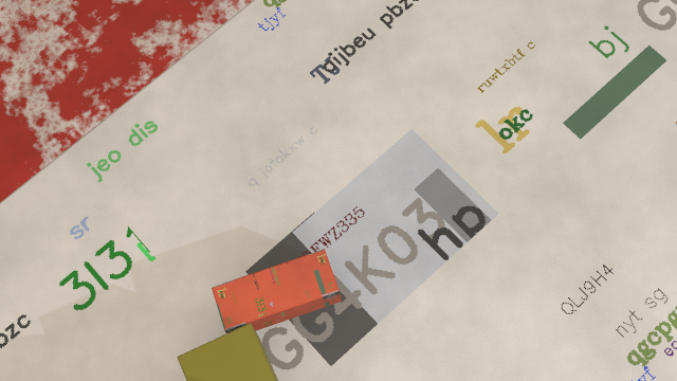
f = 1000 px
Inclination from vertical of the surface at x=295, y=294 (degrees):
90 deg
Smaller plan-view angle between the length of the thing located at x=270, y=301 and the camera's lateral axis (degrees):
19 deg
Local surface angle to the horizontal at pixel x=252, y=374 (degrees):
0 deg
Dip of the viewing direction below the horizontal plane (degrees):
70 deg
